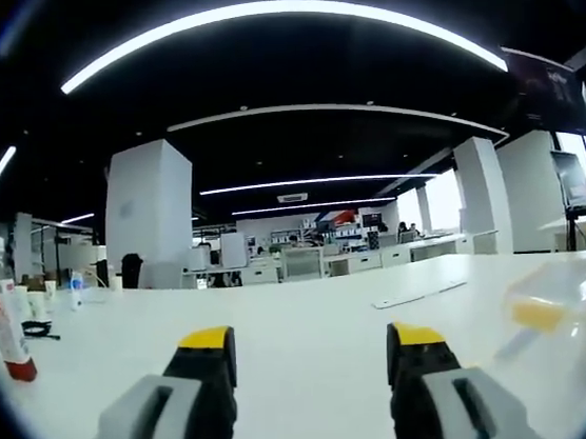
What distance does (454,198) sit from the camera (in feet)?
14.380

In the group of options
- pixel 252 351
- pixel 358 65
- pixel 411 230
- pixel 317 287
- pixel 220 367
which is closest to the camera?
pixel 220 367

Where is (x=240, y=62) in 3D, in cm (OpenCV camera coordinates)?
(-58.4, -166.6, 189.4)

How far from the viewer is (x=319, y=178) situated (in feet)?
15.550

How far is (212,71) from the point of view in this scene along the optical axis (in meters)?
1.920

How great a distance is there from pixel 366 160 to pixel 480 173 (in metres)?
2.400

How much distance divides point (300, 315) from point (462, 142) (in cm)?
497.7

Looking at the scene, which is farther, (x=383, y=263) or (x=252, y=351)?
(x=383, y=263)

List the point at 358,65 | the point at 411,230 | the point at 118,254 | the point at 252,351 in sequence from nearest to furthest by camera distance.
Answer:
the point at 252,351, the point at 358,65, the point at 118,254, the point at 411,230

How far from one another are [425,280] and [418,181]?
17.008ft

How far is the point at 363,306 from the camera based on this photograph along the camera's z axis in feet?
1.651

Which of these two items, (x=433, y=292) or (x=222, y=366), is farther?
(x=433, y=292)

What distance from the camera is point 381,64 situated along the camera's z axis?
78.11 inches

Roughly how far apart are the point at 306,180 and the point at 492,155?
13.457 feet

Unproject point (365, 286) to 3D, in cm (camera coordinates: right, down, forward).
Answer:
(25.1, 23.7, 72.8)

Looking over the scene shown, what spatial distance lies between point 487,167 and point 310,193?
3881mm

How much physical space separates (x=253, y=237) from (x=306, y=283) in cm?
407.6

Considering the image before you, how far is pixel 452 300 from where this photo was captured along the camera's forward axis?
37.8 centimetres

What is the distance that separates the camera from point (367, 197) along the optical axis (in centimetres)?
529.2

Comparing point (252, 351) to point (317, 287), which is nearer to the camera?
point (252, 351)

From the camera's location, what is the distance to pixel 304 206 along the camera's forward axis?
504.3cm

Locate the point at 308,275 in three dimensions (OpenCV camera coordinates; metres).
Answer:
(0.161, 0.600, 2.341)

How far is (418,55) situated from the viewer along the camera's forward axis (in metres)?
1.735
